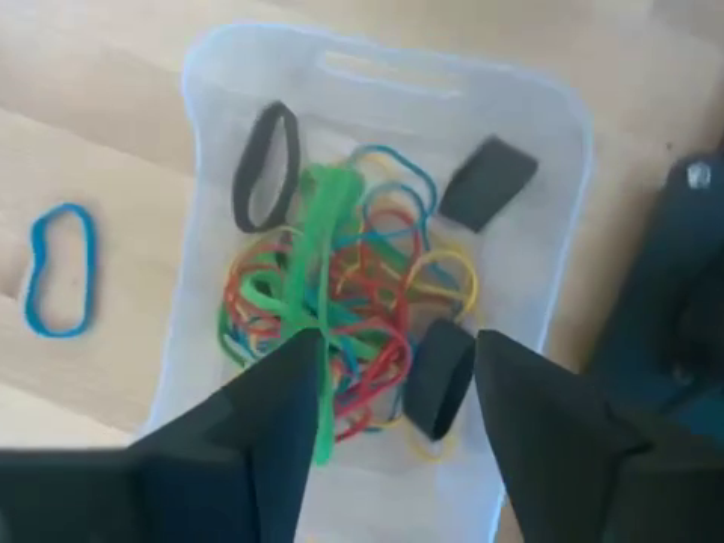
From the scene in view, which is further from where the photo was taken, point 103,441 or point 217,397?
point 103,441

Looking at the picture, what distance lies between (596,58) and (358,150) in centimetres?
11.6

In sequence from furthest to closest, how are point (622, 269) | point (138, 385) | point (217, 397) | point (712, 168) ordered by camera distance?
point (138, 385)
point (622, 269)
point (712, 168)
point (217, 397)

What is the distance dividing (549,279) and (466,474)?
10.4 cm

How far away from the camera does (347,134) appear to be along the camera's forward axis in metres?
0.231

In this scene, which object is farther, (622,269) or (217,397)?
(622,269)

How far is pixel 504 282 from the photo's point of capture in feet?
0.770

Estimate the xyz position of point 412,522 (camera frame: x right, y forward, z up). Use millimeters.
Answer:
(26, 251, -129)

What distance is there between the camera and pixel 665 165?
22.5 cm

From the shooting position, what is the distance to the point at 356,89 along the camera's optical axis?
0.229 metres

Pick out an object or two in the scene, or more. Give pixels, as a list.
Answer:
- green band (322, 272)

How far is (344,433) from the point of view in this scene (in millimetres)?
240

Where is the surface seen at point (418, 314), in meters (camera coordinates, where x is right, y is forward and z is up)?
(0.026, 0.226, -0.020)

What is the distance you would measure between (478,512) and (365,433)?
0.227 ft

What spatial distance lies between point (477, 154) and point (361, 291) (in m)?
0.078

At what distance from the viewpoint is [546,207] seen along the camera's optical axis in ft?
0.755

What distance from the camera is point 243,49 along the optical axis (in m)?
0.229

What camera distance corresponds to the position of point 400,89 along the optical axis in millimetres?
228
